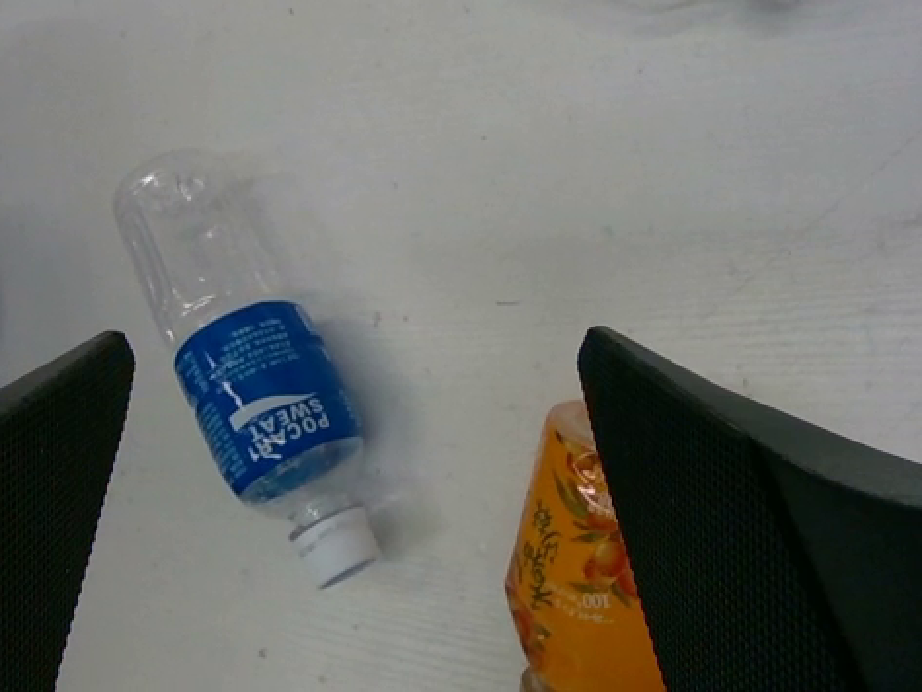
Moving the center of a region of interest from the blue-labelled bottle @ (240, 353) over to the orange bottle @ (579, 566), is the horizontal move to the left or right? Right.
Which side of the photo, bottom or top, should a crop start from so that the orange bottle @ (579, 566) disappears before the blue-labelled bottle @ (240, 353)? Bottom.
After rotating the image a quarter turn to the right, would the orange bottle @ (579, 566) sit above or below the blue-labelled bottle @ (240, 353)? Below.
